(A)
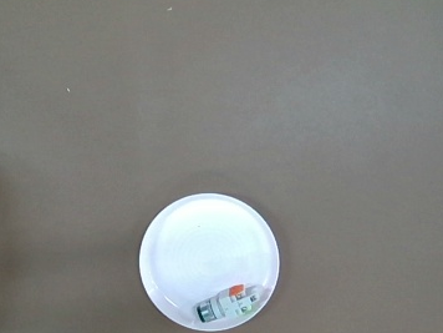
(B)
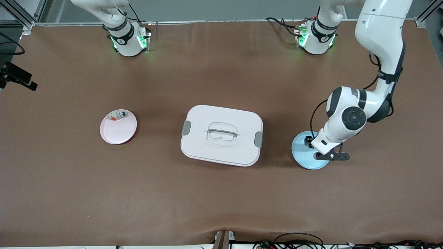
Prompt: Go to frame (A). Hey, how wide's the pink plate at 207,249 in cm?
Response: 18.4 cm wide.

